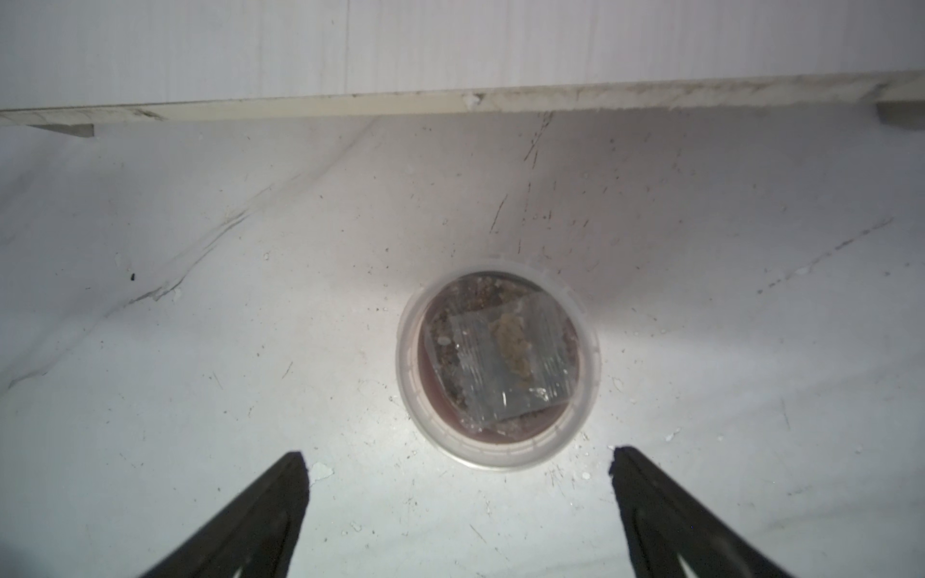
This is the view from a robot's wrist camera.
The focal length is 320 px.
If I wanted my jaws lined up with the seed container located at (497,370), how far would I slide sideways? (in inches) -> right: 0.5
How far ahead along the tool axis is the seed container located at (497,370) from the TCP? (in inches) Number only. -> 1.0
